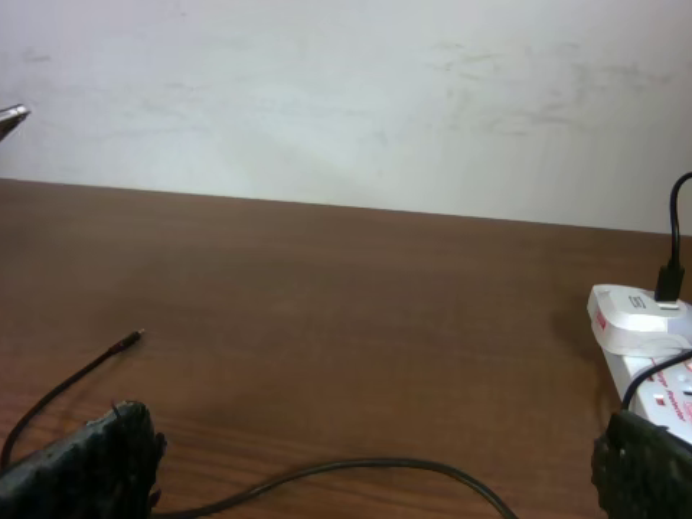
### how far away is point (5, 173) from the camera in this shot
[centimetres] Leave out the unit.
73.4

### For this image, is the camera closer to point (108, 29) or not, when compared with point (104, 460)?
Nope

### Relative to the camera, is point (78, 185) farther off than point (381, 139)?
Yep

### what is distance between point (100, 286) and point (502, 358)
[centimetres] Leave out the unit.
38.1

